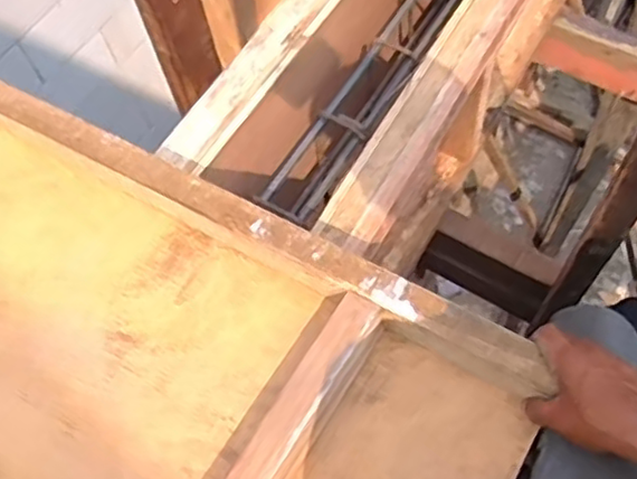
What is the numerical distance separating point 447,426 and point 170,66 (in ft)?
2.21

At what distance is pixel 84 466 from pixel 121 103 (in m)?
2.22

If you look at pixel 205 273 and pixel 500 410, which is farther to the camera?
pixel 205 273

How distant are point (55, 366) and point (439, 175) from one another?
0.68m

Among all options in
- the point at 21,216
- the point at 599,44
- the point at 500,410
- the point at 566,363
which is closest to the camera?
the point at 566,363

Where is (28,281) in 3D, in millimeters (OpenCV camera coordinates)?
(-298, 45, 770)

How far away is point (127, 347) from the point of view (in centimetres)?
71.9

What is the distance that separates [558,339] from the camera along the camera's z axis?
58.9 centimetres

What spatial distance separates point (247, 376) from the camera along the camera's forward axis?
0.69 meters

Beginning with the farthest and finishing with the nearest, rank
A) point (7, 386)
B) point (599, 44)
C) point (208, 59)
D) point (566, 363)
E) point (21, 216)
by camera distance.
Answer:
1. point (599, 44)
2. point (208, 59)
3. point (21, 216)
4. point (7, 386)
5. point (566, 363)

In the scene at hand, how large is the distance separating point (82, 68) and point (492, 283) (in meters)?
1.88

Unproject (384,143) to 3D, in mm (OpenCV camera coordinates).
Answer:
(86, -117, 838)

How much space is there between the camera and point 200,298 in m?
0.74

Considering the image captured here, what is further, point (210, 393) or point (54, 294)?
point (54, 294)

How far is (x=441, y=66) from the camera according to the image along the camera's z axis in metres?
0.89

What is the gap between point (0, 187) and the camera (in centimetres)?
83.9

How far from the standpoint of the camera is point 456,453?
62.2cm

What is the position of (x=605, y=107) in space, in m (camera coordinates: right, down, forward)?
(1.021, -0.466, 2.302)

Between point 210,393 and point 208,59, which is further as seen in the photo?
point 208,59

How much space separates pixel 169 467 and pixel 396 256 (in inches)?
21.22

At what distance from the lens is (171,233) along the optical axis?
783mm

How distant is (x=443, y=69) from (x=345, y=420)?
0.49 meters

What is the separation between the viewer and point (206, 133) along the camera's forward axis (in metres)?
0.87
